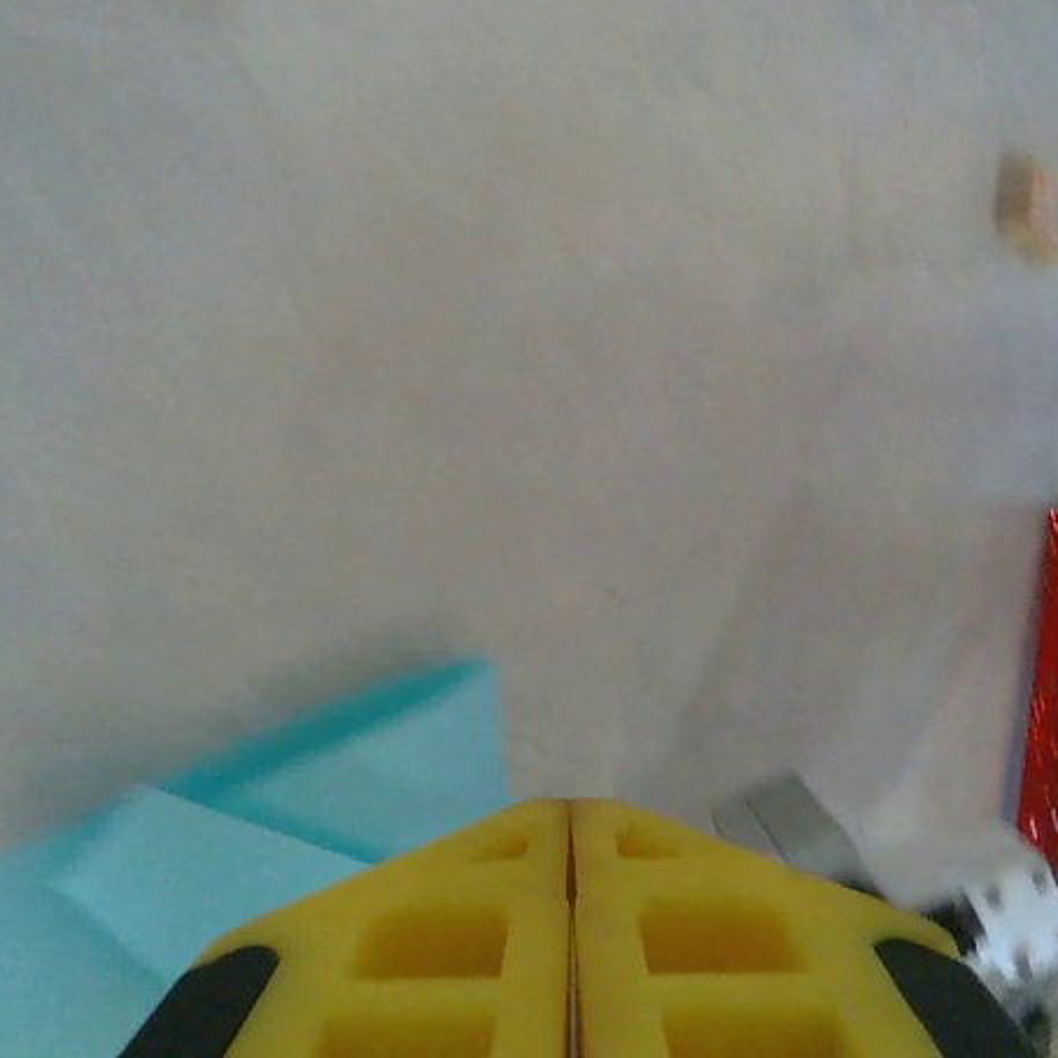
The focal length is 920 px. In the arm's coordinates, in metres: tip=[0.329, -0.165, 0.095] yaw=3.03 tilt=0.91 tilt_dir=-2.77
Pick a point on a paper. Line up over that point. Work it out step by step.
Paper: pixel (252, 835)
Spot straight below the gripper: (194, 701)
Gap right in the image ~ 0.006 m
Gap up in the image ~ -0.023 m
Image right, in the arm's axes = (cos(yaw), sin(yaw)) = (cos(3.03), sin(3.03)) = (-0.994, 0.111)
Image up, in the arm's axes = (-sin(yaw), cos(yaw)) = (-0.111, -0.994)
Move = gap right * image right + gap up * image up = 0.006 * (-0.994, 0.111) + (-0.023) * (-0.111, -0.994) = (-0.003, 0.024) m
Goal = tip + move = (0.329, -0.165) + (-0.003, 0.024) = (0.326, -0.141) m
Length of the move = sqrt((-0.003)**2 + 0.024**2) = 0.024 m
Lined up before the move (within 0.02 m)? 0.024 >= 0.02, so no
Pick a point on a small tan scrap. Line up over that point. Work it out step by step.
Small tan scrap: pixel (1035, 206)
Spot straight below the gripper: (194, 701)
Gap right in the image ~ 0.368 m
Gap up in the image ~ 0.138 m
Image right, in the arm's axes = (cos(yaw), sin(yaw)) = (cos(3.03), sin(3.03)) = (-0.994, 0.111)
Image up, in the arm's axes = (-sin(yaw), cos(yaw)) = (-0.111, -0.994)
Move = gap right * image right + gap up * image up = 0.368 * (-0.994, 0.111) + 0.138 * (-0.111, -0.994) = (-0.381, -0.096) m
Goal = tip + move = (0.329, -0.165) + (-0.381, -0.096) = (-0.052, -0.261) m
Length of the move = sqrt((-0.381)**2 + (-0.096)**2) = 0.393 m
Lined up before the move (within 0.02 m)? 0.393 >= 0.02, so no
